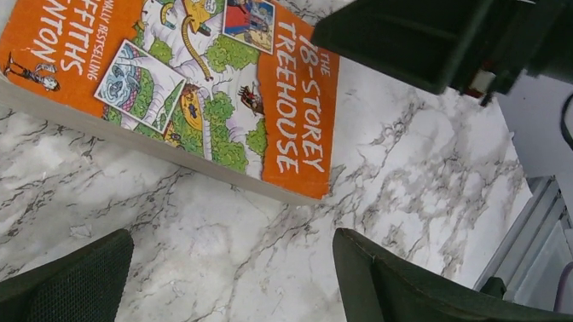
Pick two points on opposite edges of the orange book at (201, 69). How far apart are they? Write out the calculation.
Real size ≈ 19.7 cm
Edges: (14, 5), (333, 115)
Size in pixels = √((333 - 14)² + (115 - 5)²) = 337 px
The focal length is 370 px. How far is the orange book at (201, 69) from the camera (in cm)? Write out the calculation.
Depth = focal length · real size / size in pixels = 370 · 19.7 / 337 = 21.6 cm
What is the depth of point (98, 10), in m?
0.186
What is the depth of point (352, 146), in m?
0.319
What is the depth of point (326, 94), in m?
0.269
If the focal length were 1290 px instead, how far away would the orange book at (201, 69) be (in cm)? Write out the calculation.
Depth = focal length · real size / size in pixels = 1290 · 19.7 / 337 = 75.4 cm
